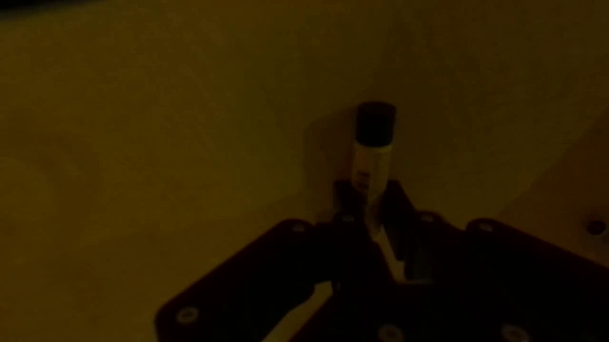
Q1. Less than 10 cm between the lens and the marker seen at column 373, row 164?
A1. No

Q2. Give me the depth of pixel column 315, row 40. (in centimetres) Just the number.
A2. 14.5

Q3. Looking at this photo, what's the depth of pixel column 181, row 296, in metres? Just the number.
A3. 0.089

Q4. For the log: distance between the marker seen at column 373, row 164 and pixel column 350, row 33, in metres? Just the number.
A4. 0.055

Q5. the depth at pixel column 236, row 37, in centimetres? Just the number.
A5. 14.5

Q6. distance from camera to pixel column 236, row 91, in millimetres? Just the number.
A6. 156

